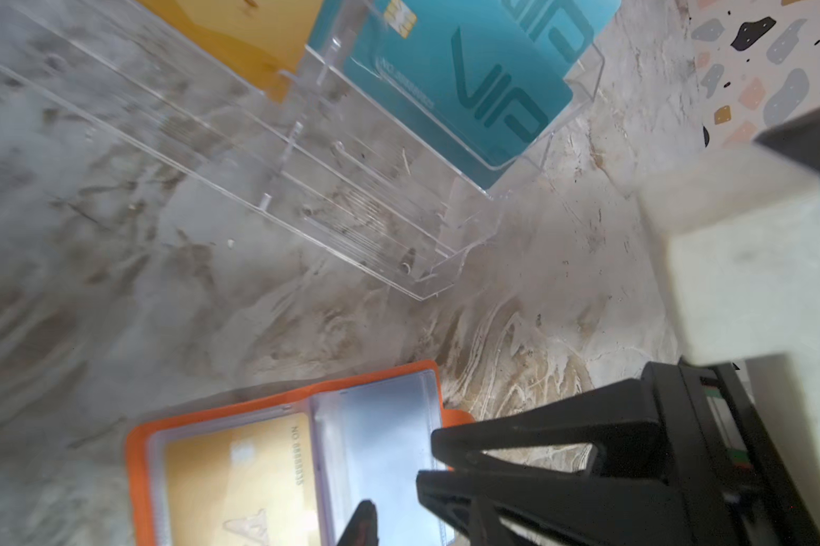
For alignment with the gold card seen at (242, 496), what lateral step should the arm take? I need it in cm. left 7.6 centimetres
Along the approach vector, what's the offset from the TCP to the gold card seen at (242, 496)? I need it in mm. ~43 millimetres
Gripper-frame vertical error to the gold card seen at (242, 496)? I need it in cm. down 4.1 centimetres
